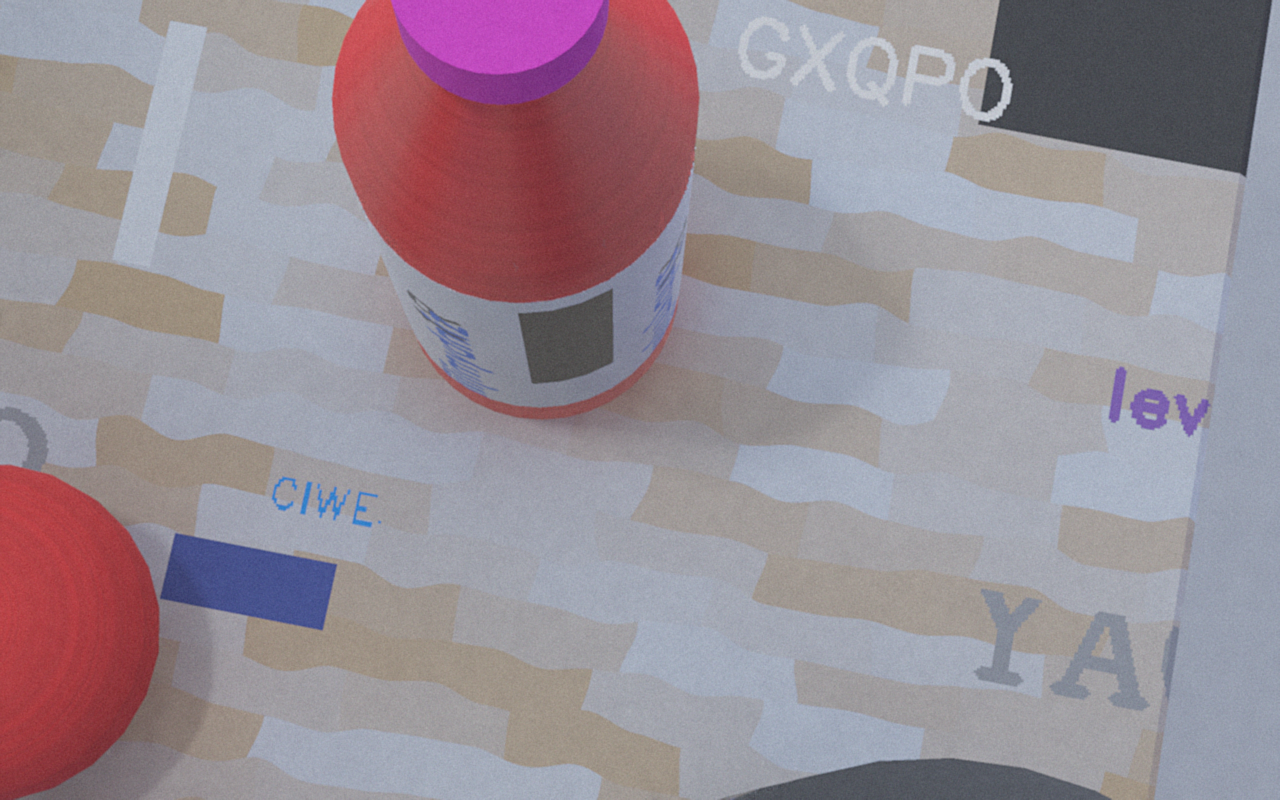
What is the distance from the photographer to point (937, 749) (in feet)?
1.532

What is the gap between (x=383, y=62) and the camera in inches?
13.23

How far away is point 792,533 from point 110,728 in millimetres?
144

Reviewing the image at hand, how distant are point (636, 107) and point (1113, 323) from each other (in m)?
0.179

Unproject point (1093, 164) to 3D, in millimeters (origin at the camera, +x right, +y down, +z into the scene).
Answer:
(98, -51, 491)

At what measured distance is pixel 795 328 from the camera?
1.585 ft

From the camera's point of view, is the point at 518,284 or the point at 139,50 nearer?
the point at 518,284

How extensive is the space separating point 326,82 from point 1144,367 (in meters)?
0.187

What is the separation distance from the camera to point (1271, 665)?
1157mm

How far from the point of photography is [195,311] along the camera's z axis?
19.01 inches

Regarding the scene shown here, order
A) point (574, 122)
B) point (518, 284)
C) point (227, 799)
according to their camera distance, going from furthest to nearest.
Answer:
point (227, 799), point (518, 284), point (574, 122)

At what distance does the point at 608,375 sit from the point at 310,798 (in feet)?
0.351

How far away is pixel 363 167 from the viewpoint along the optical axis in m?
0.351

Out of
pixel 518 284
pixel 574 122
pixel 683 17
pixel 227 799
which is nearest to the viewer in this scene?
pixel 574 122

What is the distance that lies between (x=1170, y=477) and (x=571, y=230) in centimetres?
18.4

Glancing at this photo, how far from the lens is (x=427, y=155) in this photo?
1.103 ft

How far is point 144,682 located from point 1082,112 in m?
0.232

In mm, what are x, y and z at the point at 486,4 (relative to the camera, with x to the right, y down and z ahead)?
(-21, -53, 304)

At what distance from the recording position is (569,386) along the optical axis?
447 mm

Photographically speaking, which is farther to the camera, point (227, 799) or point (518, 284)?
point (227, 799)

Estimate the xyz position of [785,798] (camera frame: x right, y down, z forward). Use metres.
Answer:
(0.015, 0.041, 0.234)

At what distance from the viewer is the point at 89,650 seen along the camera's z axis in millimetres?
419

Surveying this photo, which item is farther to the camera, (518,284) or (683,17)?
(683,17)
